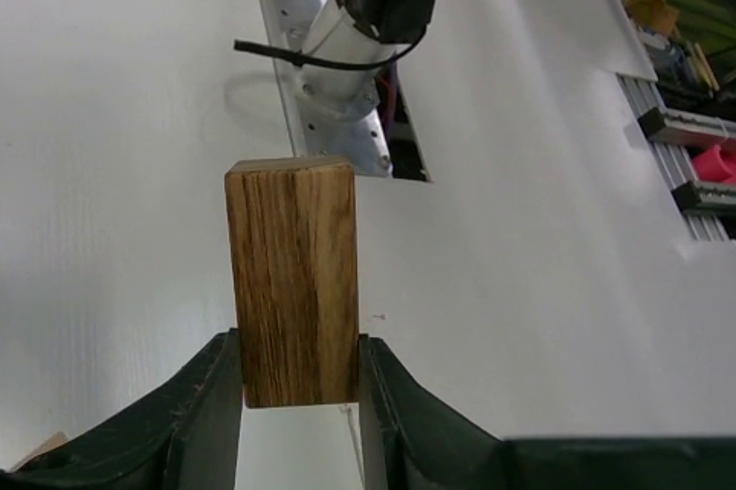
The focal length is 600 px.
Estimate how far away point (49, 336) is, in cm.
33.4
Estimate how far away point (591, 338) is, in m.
0.54
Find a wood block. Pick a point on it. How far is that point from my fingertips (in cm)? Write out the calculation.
Where the fingertips would meet: pixel (300, 353), depth ≈ 14.9 cm
Wood block: pixel (293, 205), depth ≈ 13.8 cm
Ahead = object depth - fingertip depth = 13.8 - 14.9 = -1.1 cm
Right of the fingertips ≈ -0.1 cm
Down from the fingertips ≈ -3.5 cm
Total distance = sqrt(ahead^2 + right^2 + down^2) = sqrt((-1.1)^2 + (-0.1)^2 + (-3.5)^2) = 3.7 cm
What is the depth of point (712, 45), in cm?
274.3
